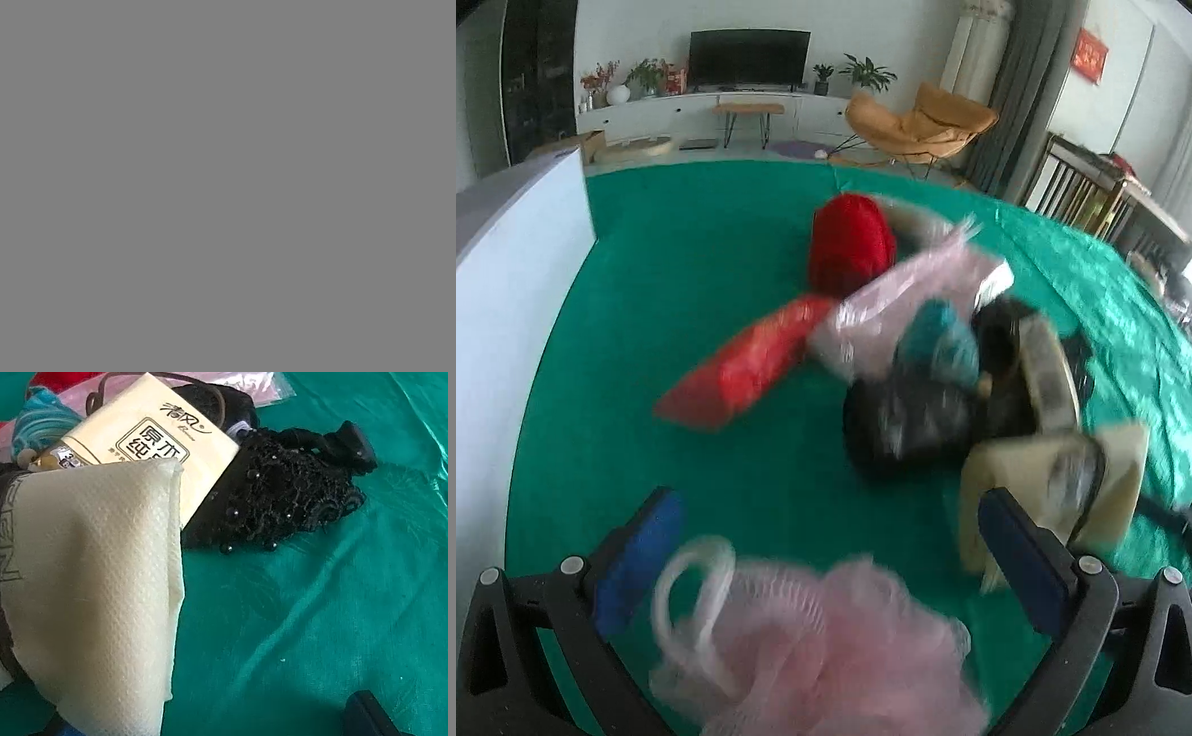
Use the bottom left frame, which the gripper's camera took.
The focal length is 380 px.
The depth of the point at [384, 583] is 142 mm.
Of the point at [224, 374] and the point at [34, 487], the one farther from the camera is the point at [224, 374].
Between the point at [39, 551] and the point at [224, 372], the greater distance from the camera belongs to the point at [224, 372].
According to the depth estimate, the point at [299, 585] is 142 mm from the camera.
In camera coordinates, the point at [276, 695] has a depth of 111 mm.
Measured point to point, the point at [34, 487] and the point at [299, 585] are 98 mm apart.
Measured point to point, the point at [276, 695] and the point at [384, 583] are 65 mm apart.
